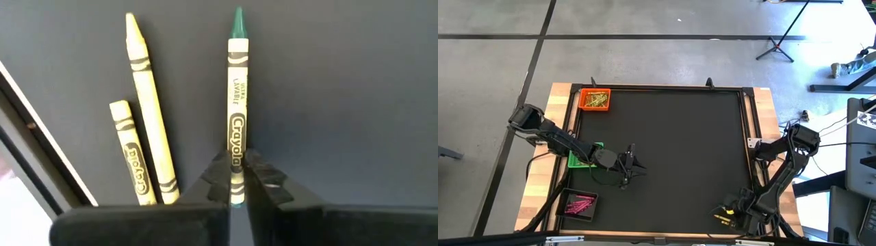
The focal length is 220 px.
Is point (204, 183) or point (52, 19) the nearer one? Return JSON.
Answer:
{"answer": "point (204, 183)"}
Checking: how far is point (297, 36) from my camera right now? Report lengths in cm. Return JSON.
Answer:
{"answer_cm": 9.6}
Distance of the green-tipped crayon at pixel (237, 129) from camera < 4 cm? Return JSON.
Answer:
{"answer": false}
